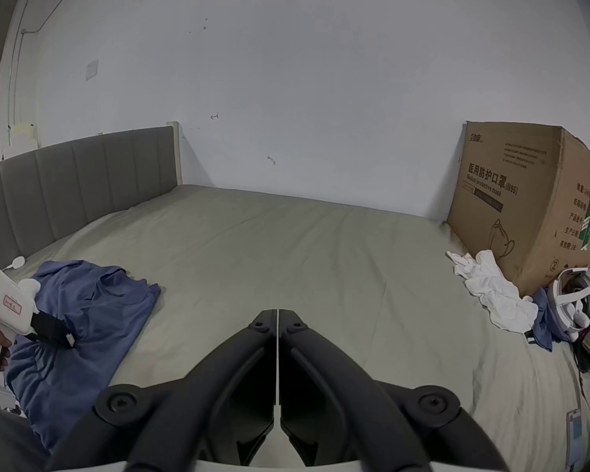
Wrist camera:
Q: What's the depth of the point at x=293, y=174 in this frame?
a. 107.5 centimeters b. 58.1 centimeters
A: a. 107.5 centimeters
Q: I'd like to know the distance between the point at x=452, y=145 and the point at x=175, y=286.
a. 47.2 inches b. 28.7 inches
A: a. 47.2 inches
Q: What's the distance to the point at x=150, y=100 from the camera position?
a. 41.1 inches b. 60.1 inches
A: a. 41.1 inches
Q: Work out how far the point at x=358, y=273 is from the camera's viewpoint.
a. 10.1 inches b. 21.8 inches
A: b. 21.8 inches
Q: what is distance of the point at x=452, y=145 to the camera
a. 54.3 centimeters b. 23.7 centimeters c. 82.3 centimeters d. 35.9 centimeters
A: c. 82.3 centimeters
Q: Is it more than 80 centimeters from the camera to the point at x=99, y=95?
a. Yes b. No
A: a. Yes
